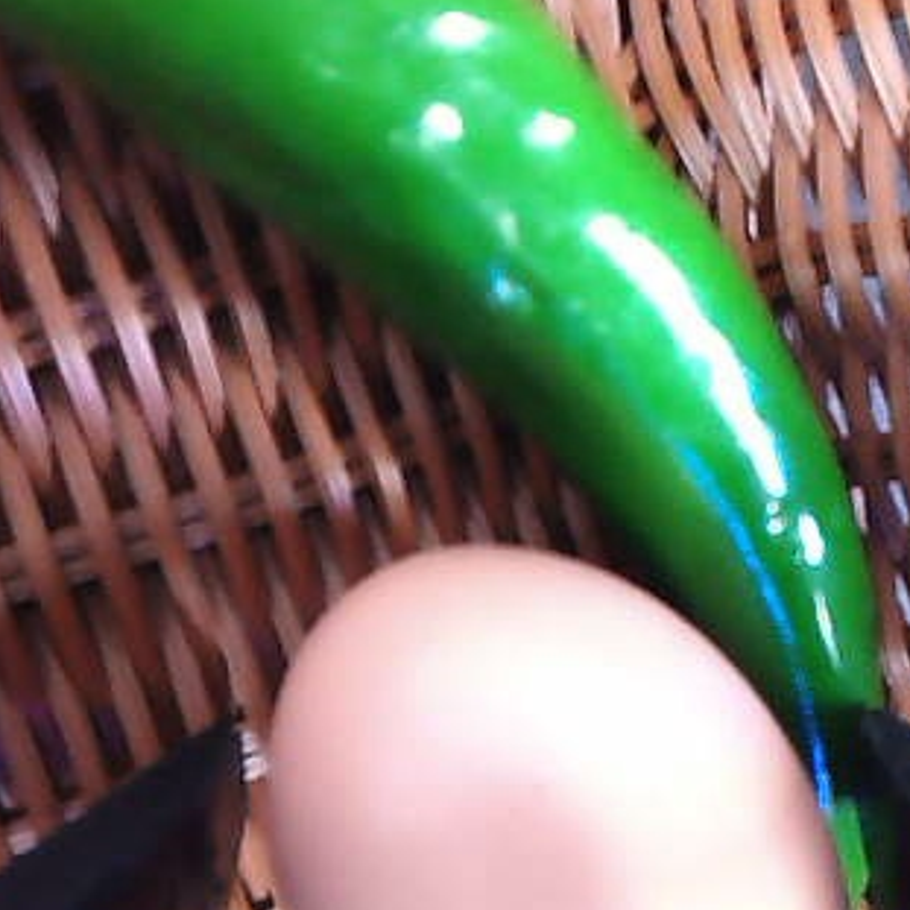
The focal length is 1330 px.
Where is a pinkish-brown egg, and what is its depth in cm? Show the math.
Pixel: (554, 864)
Edge pixels: (270, 841), (826, 841)
Size in pixels = 826 - 270 = 556 px
True size ≈ 4.6 cm
Depth = focal length × true size / size in pixels = 1330 × 4.6 / 556 = 11.0 cm
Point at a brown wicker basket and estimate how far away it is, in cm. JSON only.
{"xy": [16, 446], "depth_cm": 12.2}
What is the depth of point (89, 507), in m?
0.124
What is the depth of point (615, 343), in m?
0.110
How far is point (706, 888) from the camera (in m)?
0.102
